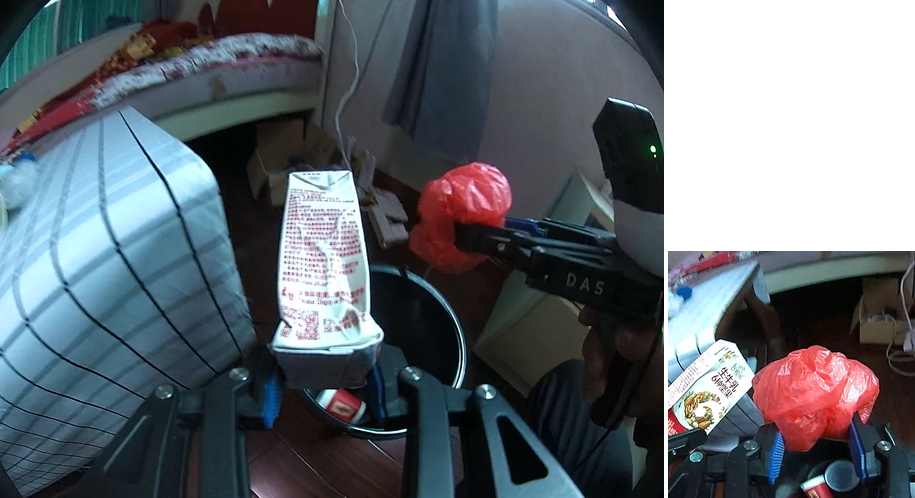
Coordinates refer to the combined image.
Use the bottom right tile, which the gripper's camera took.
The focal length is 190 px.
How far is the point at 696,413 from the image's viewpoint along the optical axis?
0.15m

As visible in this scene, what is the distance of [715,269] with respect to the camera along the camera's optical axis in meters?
0.66

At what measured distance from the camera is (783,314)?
3.456 feet

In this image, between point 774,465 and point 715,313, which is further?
point 715,313

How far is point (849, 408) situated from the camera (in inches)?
3.91

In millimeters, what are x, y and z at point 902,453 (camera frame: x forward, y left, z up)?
(65, -47, -36)

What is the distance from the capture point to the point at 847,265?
0.69 metres

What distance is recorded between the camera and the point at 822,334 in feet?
2.89

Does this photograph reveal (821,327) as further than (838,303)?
No

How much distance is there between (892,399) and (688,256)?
2297 millimetres

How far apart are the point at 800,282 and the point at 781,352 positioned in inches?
12.62

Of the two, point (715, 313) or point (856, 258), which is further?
point (856, 258)

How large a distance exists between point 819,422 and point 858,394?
0.095 feet

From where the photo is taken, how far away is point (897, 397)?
548 mm

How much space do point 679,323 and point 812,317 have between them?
2.652 feet

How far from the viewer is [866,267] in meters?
0.69

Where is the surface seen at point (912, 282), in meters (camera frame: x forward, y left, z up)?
(0.719, -0.611, 0.473)
